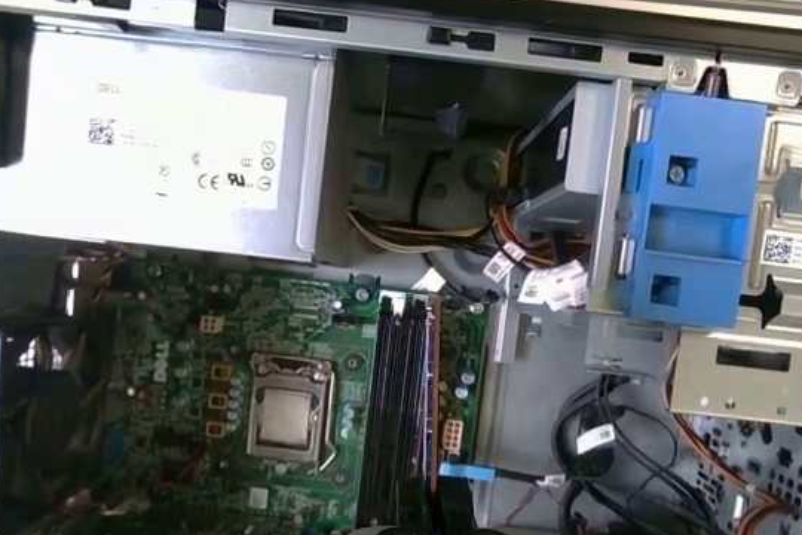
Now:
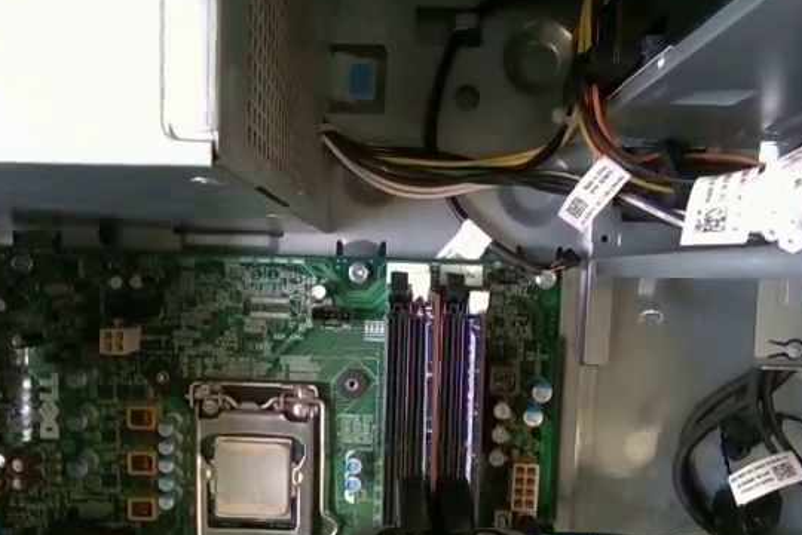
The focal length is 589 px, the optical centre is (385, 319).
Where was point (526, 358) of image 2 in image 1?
[461, 356]
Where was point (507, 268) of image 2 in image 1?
[453, 299]
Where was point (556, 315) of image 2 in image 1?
[482, 331]
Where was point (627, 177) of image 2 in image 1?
[524, 254]
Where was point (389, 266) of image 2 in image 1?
[381, 292]
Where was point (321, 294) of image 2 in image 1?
[338, 306]
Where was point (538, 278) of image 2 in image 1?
[472, 307]
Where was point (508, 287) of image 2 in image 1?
[453, 311]
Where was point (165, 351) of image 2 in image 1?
[237, 333]
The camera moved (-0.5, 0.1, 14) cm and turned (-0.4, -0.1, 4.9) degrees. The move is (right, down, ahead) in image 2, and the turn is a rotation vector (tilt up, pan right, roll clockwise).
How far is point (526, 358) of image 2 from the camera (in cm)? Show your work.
Same point in image 1: (461, 356)
Lens distortion: small
Without the rotation = (461, 356) rotated by (0.4, 0.1, -4.9) degrees = (465, 345)
Parallax in x = 465 - 526 = -61 px
Pixels from centre = 465 - 385 = 80 px
Depth = (focal length * move right - pixels from centre * move ahead) / parallax = (589 * (-0.5) - 80 * 14) / (-61) = (-294.5 - 1120) / (-61) = -1414.5 / (-61) = 23.2 cm
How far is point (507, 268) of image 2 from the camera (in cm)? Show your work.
Same point in image 1: (453, 299)
Lens distortion: small
Without the rotation = (453, 299) rotated by (0.4, 0.1, -4.9) degrees = (452, 289)
Parallax in x = 452 - 507 = -55 px
Pixels from centre = 452 - 385 = 67 px
Depth = (focal length * move right - pixels from centre * move ahead) / parallax = (589 * (-0.5) - 67 * 14) / (-55) = (-294.5 - 938) / (-55) = -1232.5 / (-55) = 22.4 cm
